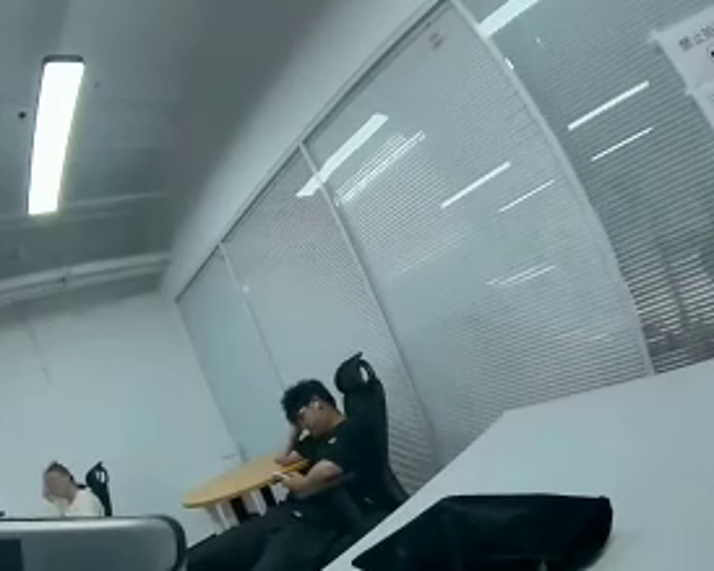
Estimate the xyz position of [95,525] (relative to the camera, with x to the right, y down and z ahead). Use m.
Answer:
(-0.087, 0.076, 0.096)

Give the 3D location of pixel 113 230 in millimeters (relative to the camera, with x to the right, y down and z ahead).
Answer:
(-2179, -603, 3298)

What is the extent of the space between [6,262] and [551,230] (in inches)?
148.32

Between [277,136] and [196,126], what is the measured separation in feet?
2.897

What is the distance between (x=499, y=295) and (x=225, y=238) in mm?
1925

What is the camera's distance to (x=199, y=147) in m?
2.794

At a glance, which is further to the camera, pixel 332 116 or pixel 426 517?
pixel 332 116

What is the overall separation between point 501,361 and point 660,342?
0.619 meters

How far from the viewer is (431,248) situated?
1.810 meters

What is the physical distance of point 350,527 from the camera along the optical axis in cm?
122.1

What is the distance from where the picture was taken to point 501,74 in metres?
1.529

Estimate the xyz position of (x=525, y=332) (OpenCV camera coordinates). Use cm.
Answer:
(67.9, 16.6, 157.0)

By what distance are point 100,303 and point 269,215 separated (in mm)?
1910

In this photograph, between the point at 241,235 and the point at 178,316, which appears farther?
the point at 178,316

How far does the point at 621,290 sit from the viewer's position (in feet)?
4.383

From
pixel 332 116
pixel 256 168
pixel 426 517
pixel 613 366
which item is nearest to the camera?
pixel 426 517

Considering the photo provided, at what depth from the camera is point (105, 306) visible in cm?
312.2

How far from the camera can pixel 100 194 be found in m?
2.968

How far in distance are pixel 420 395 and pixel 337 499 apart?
79.0 cm

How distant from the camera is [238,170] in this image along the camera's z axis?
2.570 metres

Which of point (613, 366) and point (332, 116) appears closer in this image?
point (613, 366)

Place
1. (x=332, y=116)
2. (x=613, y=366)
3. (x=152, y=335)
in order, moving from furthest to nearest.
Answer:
(x=152, y=335) → (x=332, y=116) → (x=613, y=366)

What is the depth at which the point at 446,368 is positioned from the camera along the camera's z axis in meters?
1.803
